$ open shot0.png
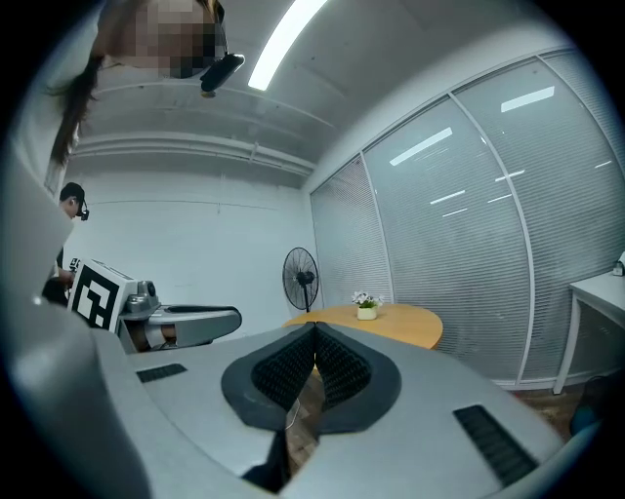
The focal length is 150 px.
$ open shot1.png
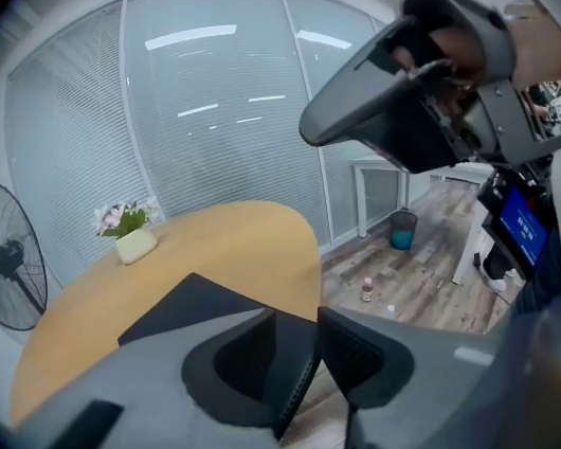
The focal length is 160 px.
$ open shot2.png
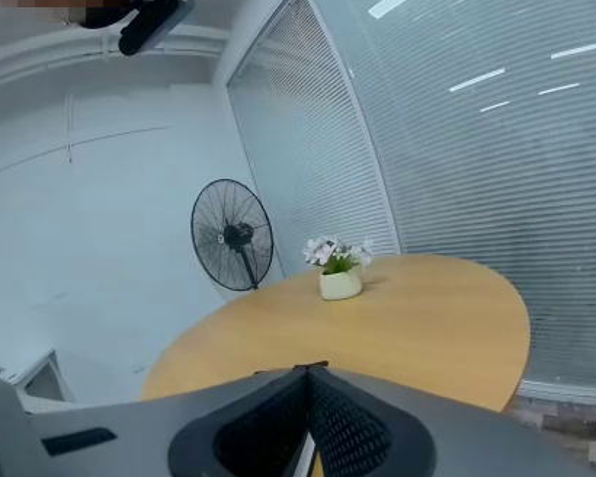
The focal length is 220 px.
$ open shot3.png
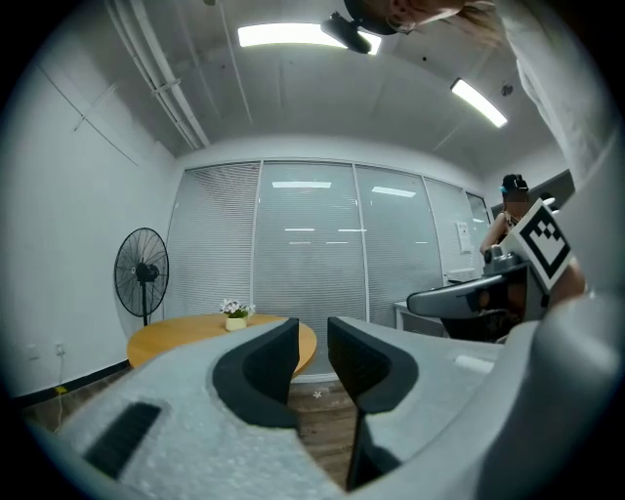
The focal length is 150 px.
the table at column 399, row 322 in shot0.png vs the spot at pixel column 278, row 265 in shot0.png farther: spot at pixel column 278, row 265 in shot0.png
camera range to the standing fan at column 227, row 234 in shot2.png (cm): 148.1
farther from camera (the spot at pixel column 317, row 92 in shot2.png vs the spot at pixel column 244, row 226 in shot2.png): spot at pixel column 244, row 226 in shot2.png
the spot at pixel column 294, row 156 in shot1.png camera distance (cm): 104.3
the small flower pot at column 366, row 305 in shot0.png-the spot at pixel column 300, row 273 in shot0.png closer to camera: small flower pot at column 366, row 305 in shot0.png
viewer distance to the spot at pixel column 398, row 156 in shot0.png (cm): 115.4
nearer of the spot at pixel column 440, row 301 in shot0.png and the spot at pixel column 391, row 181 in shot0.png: spot at pixel column 440, row 301 in shot0.png
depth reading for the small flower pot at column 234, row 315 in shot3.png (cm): 75.7
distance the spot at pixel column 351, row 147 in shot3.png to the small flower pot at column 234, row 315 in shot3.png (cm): 222.2
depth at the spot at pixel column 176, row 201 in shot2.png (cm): 161.1
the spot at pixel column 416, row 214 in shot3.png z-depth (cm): 164.6
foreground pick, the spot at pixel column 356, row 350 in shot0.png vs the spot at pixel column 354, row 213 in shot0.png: spot at pixel column 356, row 350 in shot0.png
